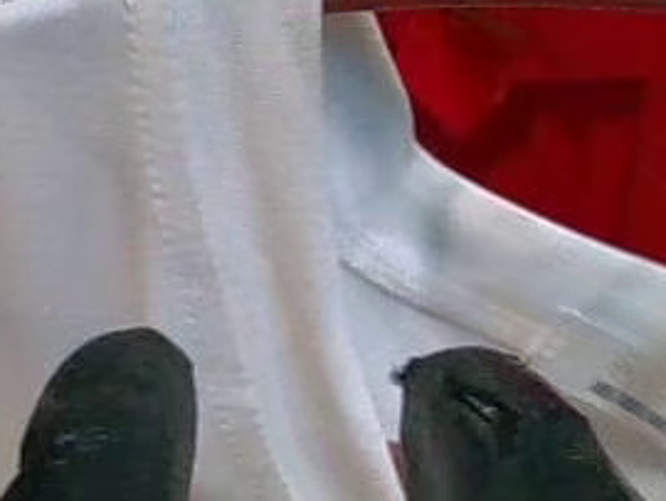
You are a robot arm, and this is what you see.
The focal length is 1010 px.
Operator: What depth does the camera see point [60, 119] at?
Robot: ~130 mm
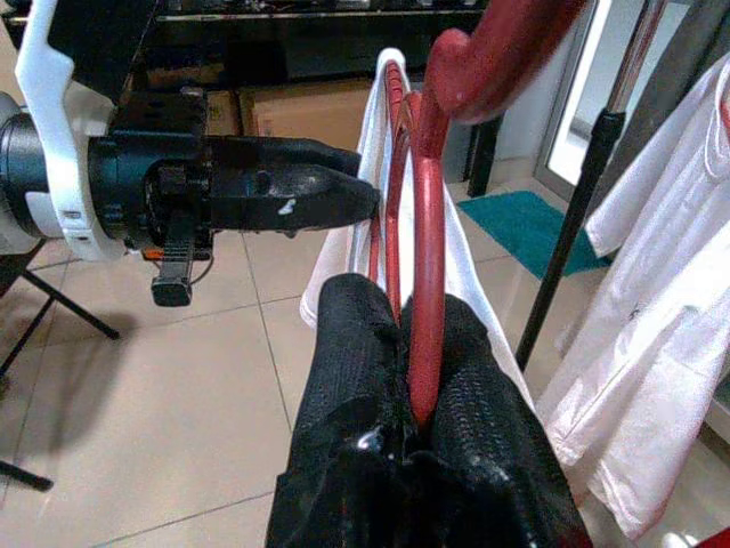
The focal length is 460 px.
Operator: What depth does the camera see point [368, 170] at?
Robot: ~205 mm
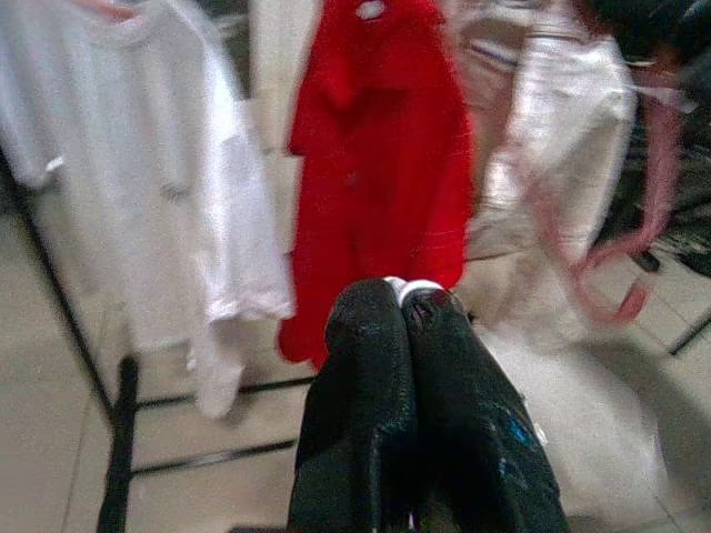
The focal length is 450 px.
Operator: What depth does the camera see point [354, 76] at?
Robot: ~516 mm
